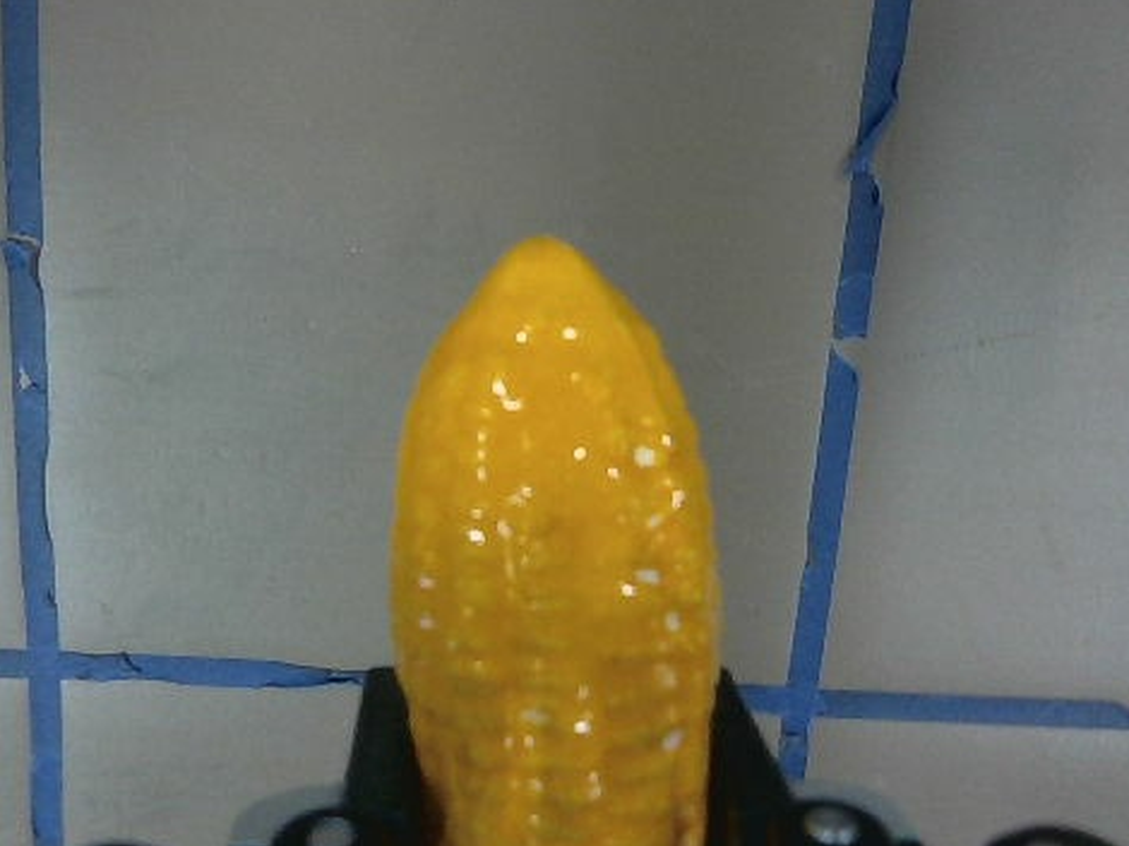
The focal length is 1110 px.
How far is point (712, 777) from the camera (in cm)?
13.3
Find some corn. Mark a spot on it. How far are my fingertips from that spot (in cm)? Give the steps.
Where the fingertips would meet: at (548, 744), depth: about 16.0 cm
Corn: at (558, 592), depth: about 11.8 cm
Forward = object depth - fingertip depth = 11.8 - 16.0 = -4.2 cm
Right of the fingertips: about -0.2 cm
Down from the fingertips: about -3.2 cm
Distance = sqrt(forward^2 + right^2 + down^2) = sqrt((-4.2)^2 + (-0.2)^2 + (-3.2)^2) = 5.3 cm
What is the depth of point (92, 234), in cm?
31.4
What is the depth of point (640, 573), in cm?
12.0
